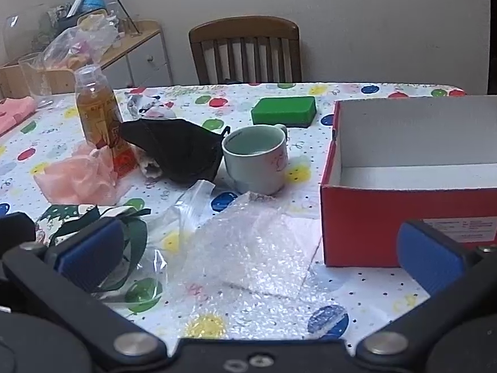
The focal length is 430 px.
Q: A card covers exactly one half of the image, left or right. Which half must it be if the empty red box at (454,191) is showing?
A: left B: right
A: A: left
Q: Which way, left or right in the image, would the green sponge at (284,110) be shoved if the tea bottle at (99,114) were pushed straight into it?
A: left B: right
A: B: right
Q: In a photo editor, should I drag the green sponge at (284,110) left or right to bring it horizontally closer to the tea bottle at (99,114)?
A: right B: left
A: B: left
